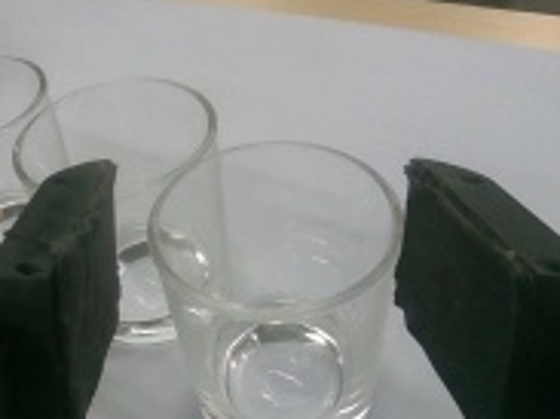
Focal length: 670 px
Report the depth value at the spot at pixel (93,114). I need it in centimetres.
Approx. 25.9 cm
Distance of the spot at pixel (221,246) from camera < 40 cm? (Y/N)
Y
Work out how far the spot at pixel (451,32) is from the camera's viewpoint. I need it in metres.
Approx. 0.488 m
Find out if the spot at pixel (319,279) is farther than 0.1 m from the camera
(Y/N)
Y
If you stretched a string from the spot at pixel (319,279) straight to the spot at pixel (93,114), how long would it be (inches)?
Approx. 4.3 in
